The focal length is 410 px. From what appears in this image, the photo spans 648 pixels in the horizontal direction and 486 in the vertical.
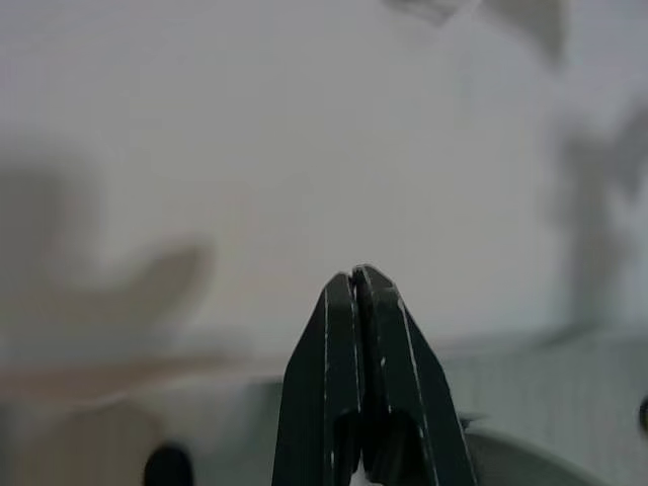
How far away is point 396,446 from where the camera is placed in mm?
65

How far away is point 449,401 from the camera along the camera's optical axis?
68 millimetres

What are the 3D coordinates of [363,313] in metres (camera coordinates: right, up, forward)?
(0.008, -0.015, 0.083)

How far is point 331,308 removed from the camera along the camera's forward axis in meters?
0.08

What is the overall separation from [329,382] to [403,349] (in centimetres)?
1.4

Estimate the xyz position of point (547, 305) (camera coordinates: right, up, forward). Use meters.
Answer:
(0.168, -0.048, 0.308)

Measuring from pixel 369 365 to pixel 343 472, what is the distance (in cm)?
1.8

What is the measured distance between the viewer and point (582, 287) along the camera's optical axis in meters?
0.32

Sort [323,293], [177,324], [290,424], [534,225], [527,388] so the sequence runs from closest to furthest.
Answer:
1. [290,424]
2. [323,293]
3. [177,324]
4. [534,225]
5. [527,388]

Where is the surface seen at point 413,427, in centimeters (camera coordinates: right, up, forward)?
(1.4, -2.8, 6.2)

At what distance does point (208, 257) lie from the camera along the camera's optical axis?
8.46 inches

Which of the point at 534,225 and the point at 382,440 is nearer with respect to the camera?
the point at 382,440

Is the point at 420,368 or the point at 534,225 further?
the point at 534,225

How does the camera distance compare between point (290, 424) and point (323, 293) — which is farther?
point (323, 293)

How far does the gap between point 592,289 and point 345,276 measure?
0.31 m

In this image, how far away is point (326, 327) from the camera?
0.258 ft

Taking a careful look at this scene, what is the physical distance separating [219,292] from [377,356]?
0.16 meters

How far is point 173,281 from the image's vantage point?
0.21 metres

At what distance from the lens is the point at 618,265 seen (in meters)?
0.34

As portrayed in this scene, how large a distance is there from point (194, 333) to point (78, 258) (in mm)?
66

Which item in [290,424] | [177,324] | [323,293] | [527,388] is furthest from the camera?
[527,388]

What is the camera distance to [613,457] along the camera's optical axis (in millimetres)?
899
